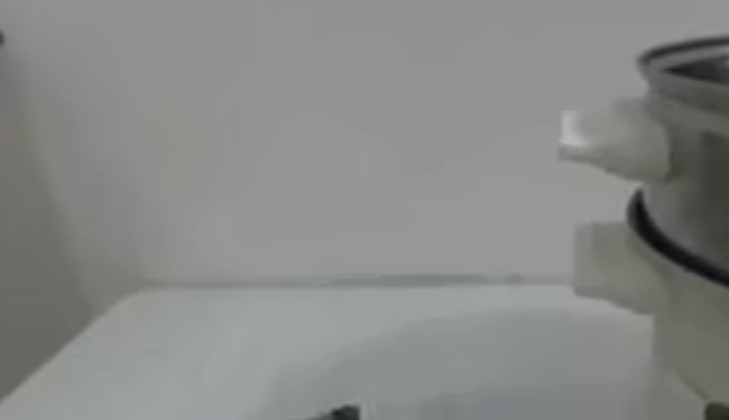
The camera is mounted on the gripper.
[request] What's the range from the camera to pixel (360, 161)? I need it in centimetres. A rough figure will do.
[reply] 72 cm.
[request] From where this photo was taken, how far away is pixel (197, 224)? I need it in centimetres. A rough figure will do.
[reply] 76 cm.
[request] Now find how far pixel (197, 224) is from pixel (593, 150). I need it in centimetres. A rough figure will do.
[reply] 48 cm.
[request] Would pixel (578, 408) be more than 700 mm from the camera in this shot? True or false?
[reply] False.
